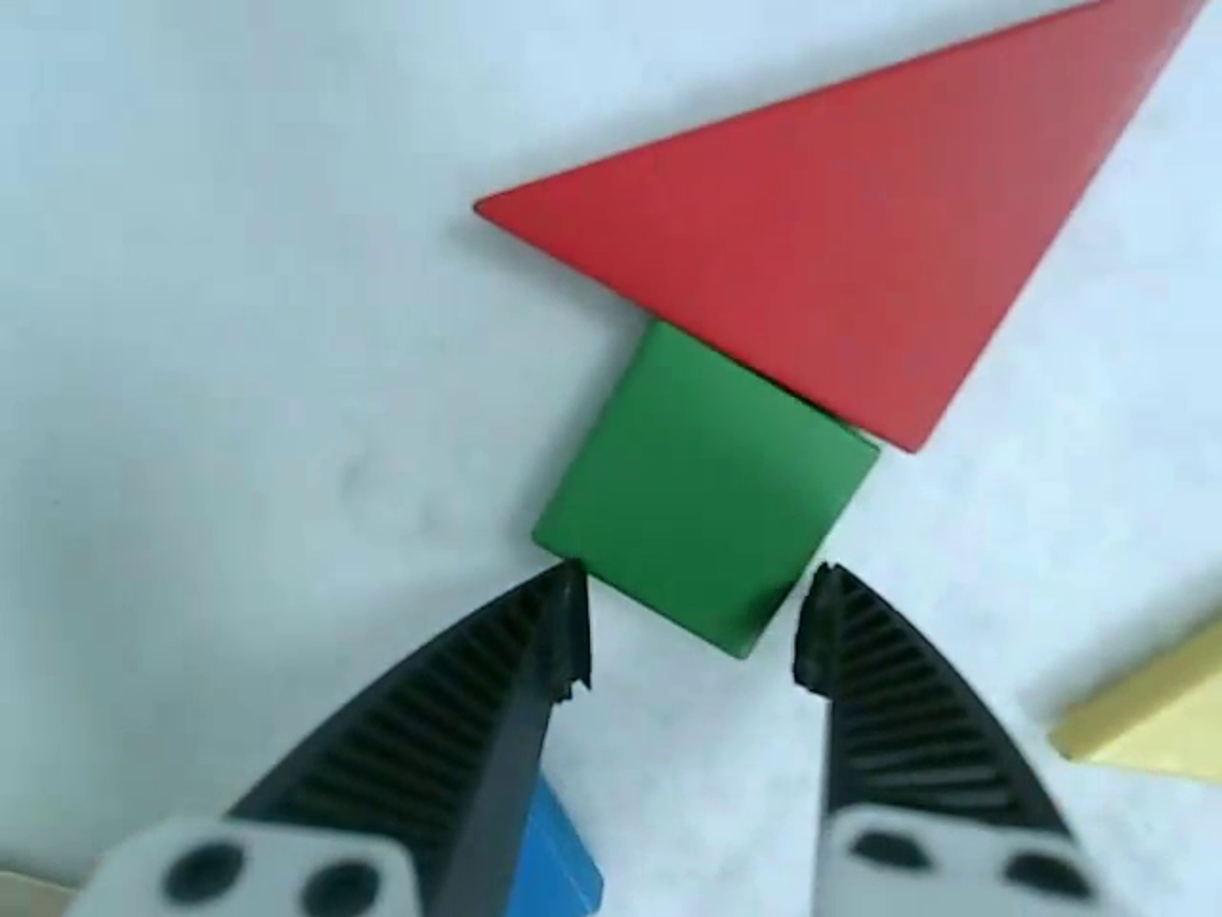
The width of the green square near x=705, y=480 is 37 millimeters.
The large red triangle near x=860, y=251 lies at a distance from the green square near x=705, y=480 of about 38 millimeters.
